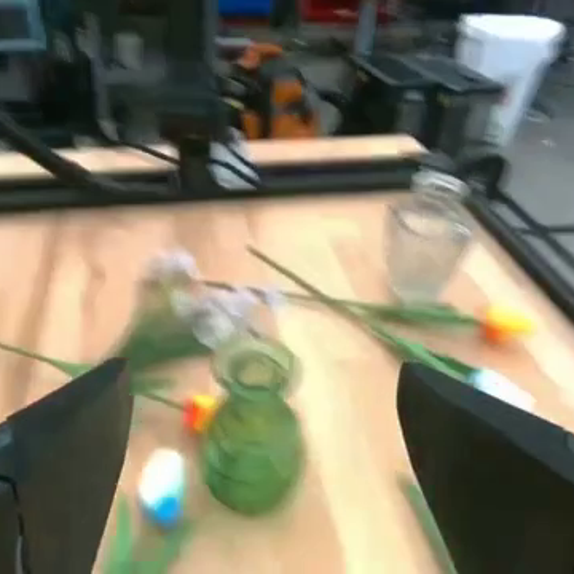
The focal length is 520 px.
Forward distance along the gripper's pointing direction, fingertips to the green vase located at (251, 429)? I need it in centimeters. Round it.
17
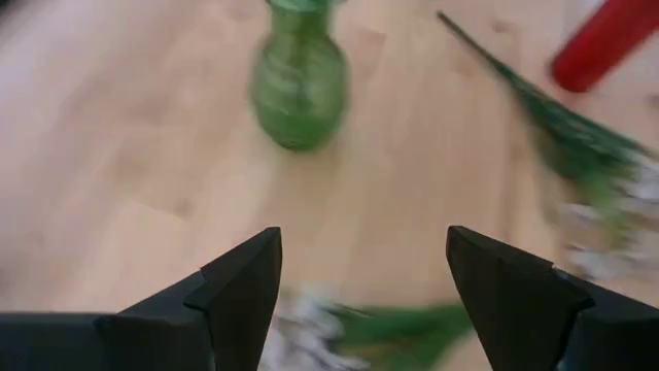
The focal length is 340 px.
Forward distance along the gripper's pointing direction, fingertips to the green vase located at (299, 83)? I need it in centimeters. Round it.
13
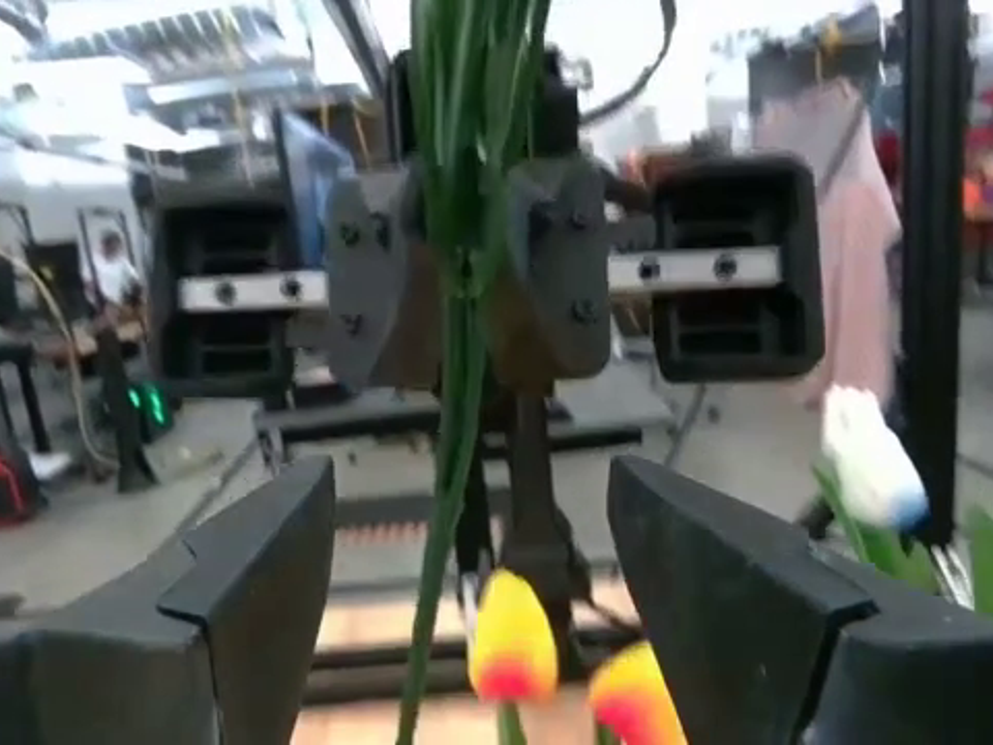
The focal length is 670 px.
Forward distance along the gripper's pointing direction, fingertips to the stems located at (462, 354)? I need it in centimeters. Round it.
4
